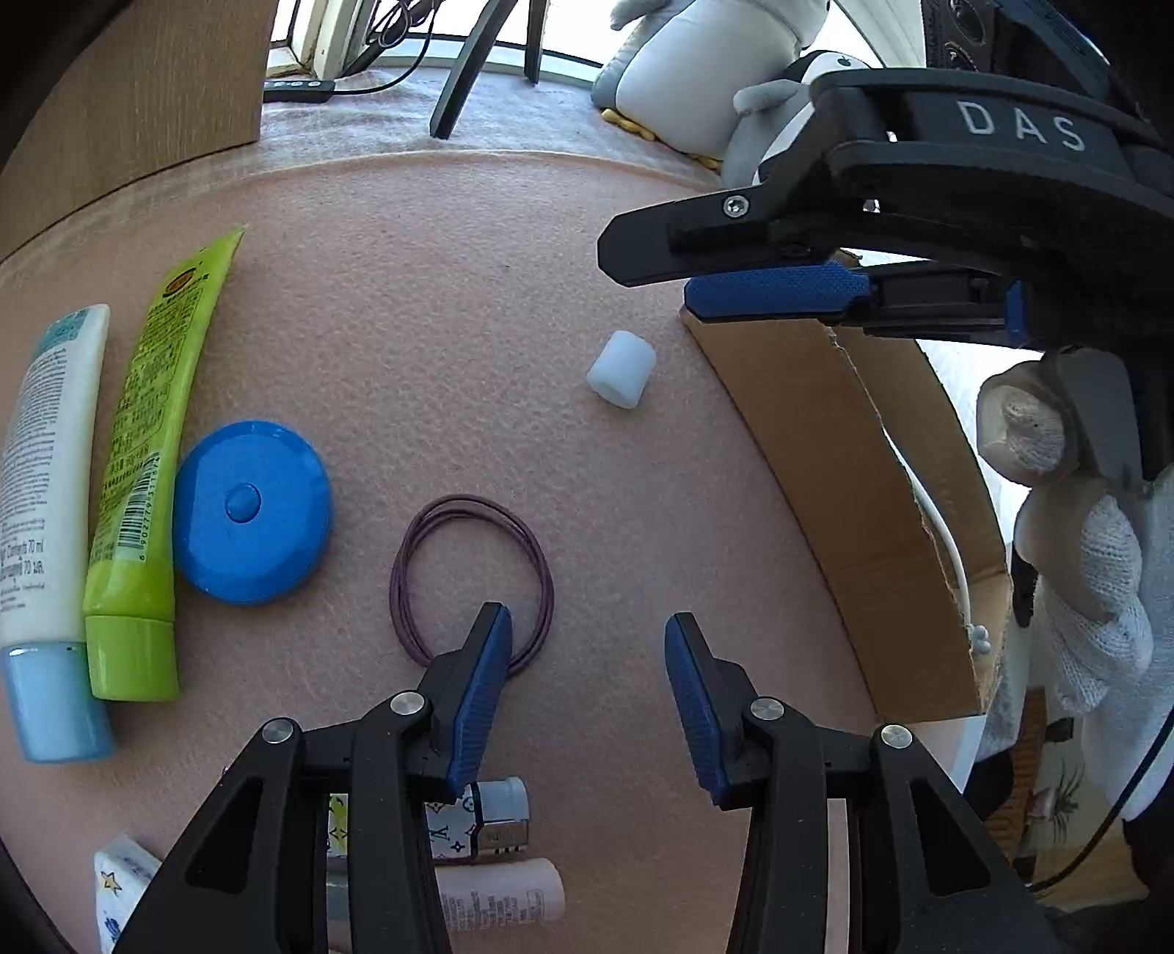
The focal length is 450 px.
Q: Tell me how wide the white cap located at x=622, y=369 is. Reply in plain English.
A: Edge to edge, the white cap located at x=622, y=369 spans 2.2 cm.
